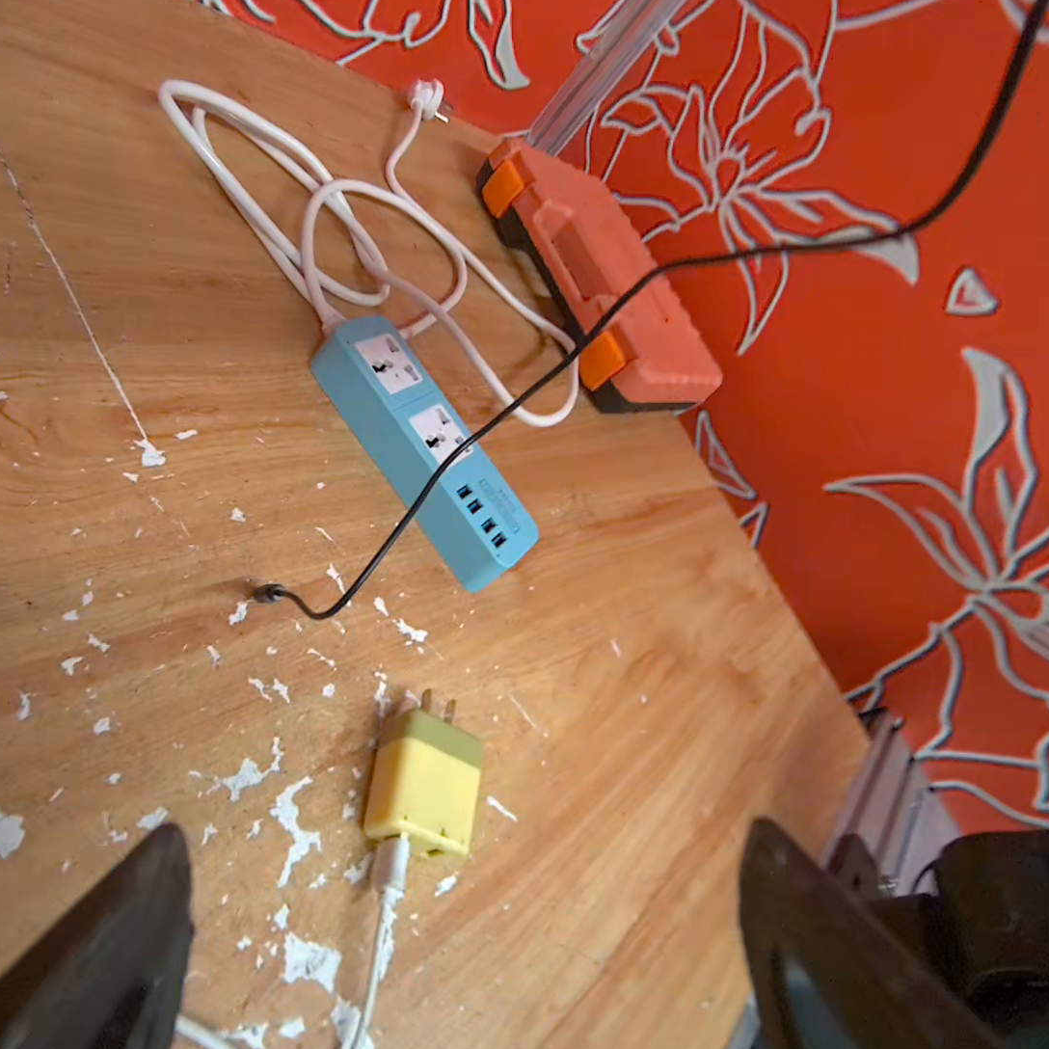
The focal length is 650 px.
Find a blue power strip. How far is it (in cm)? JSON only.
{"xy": [428, 449], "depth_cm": 35.4}
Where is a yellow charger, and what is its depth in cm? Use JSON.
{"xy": [423, 792], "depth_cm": 25.8}
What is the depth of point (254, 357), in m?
0.350
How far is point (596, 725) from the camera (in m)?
0.379
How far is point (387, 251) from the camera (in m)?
0.485
